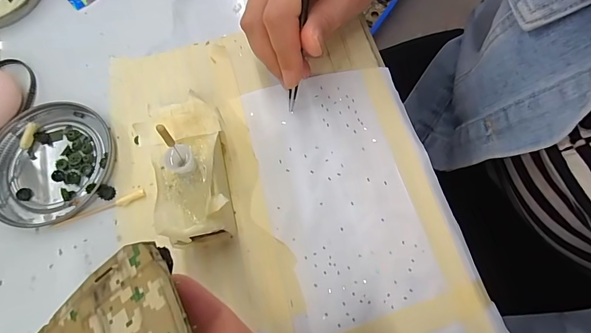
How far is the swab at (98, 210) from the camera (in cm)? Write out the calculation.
Edges: (53, 227), (145, 193)
Real size ≈ 6.1 cm
Apparent size = √((145 - 53)² + (227 - 193)²) = 98 px
Focal length ≈ 360 px
Distance from the camera = focal length · real size / apparent size = 360 · 6.1 / 98 = 22.4 cm
